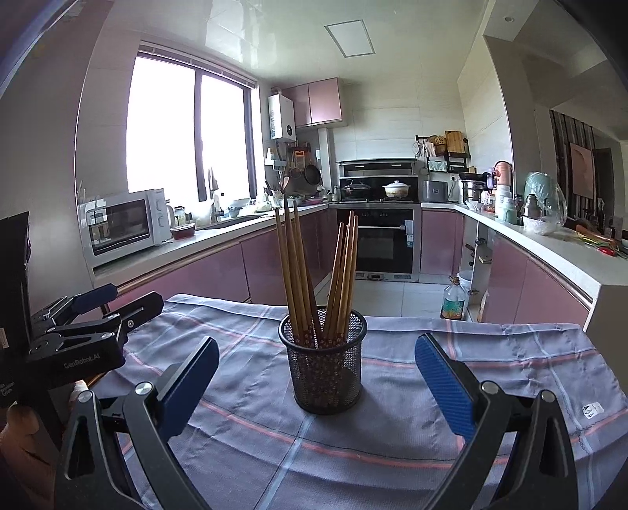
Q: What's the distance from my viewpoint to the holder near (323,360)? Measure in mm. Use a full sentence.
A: The estimated depth of the holder near (323,360) from the camera is 211 mm.
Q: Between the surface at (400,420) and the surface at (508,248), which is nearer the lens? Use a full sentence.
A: Between the surface at (508,248) and the surface at (400,420), the one more in the foreground is the surface at (400,420).
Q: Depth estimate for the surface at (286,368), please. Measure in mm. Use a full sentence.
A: Judging by eye, the surface at (286,368) is 316 mm from the camera.
